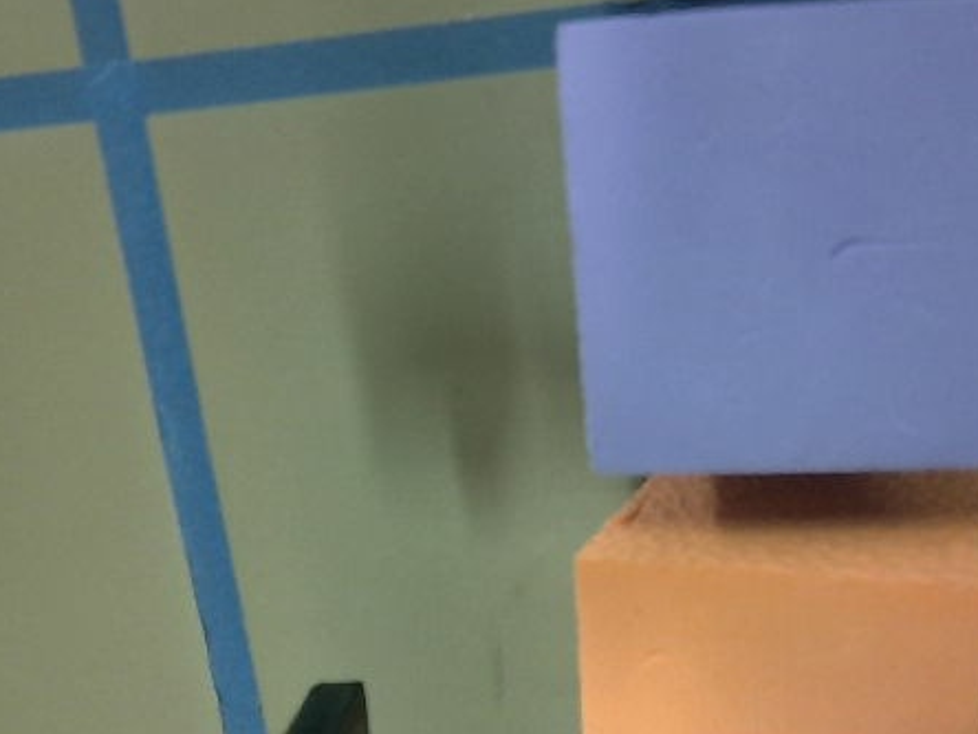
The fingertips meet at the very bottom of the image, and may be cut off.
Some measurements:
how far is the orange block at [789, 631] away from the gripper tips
About 2.5 centimeters straight-line.
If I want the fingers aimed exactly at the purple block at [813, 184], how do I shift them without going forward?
Adjust 1.5 centimeters to the right and 7.7 centimeters up.
